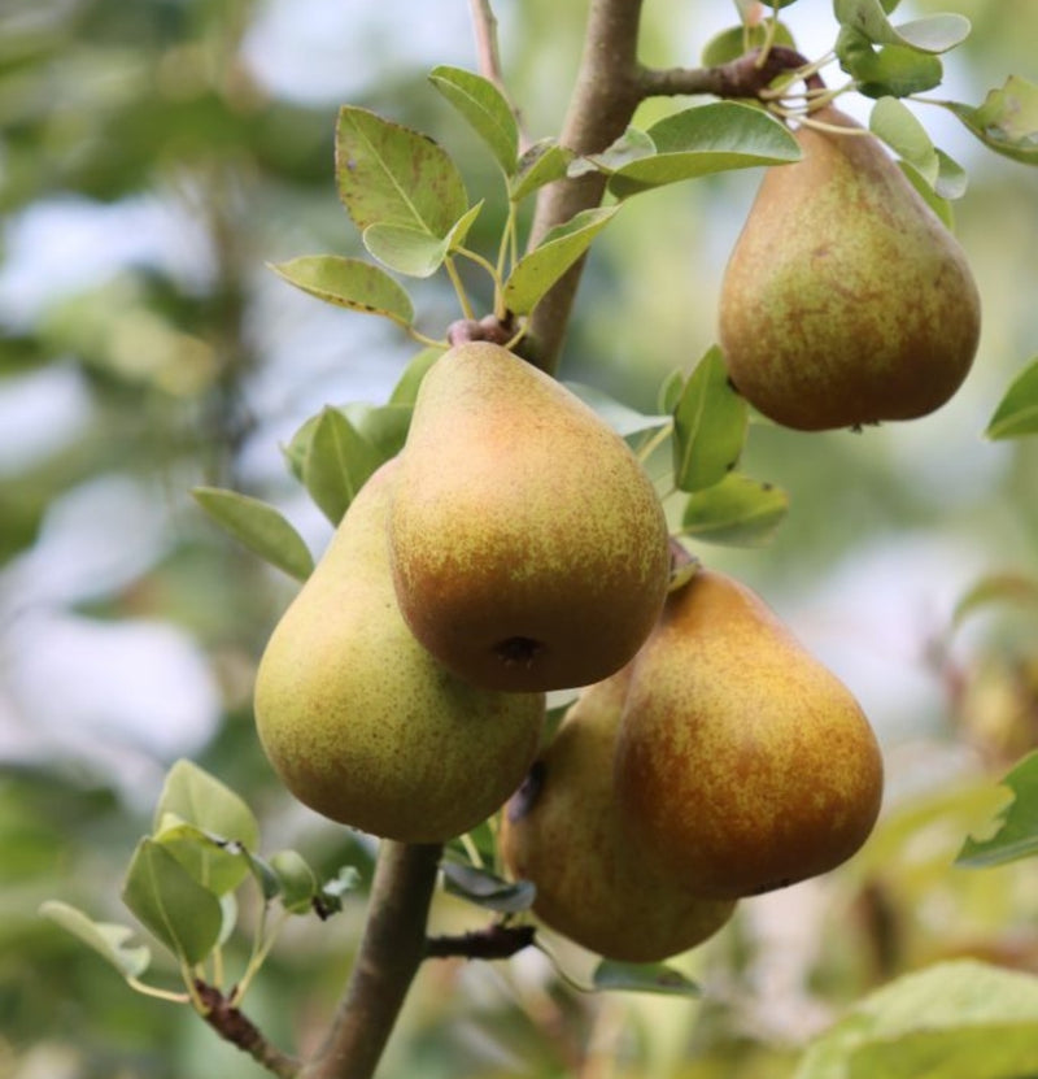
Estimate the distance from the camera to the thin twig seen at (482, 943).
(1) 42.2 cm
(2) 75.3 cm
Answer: 2
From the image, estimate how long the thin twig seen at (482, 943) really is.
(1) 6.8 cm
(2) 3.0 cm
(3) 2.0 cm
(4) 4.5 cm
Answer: 2
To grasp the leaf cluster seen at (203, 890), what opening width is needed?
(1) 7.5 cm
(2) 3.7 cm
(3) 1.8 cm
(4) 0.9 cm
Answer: 1
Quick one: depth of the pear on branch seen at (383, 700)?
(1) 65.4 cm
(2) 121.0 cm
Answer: 1
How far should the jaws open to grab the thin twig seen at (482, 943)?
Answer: 0.8 cm
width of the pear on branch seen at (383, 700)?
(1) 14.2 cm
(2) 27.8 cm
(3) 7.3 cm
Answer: 3
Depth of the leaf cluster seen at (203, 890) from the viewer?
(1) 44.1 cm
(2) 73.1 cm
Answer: 2
